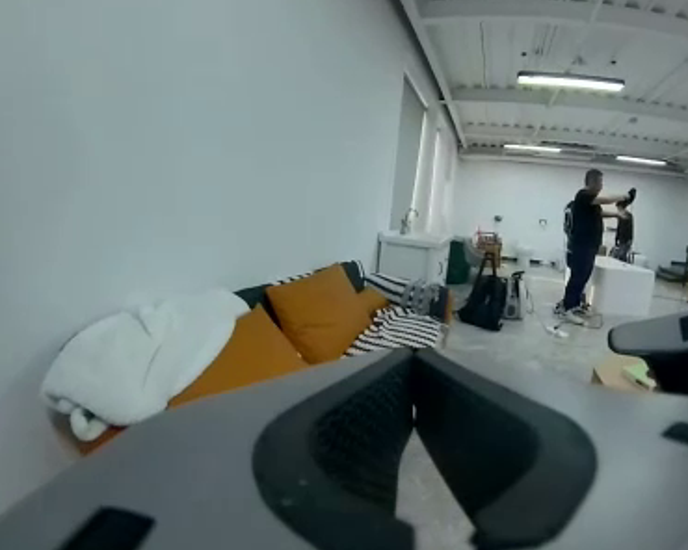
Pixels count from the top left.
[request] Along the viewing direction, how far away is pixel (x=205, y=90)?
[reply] 0.74 m
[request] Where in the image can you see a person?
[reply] (x=588, y=238)
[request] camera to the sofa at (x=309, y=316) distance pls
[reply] 1.16 m
